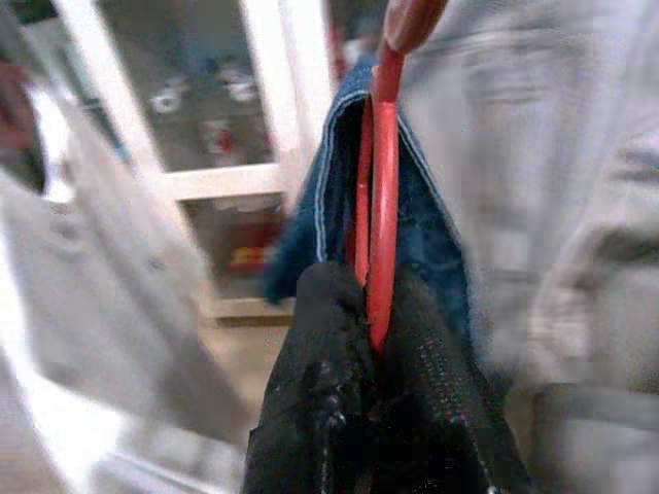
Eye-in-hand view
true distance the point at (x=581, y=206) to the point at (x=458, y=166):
2.7 inches
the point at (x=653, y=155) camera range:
7.1 inches
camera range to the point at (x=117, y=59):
30.9 inches
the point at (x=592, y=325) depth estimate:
9.1 inches
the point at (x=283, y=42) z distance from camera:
28.4 inches
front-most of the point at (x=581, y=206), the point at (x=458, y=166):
the point at (x=581, y=206)
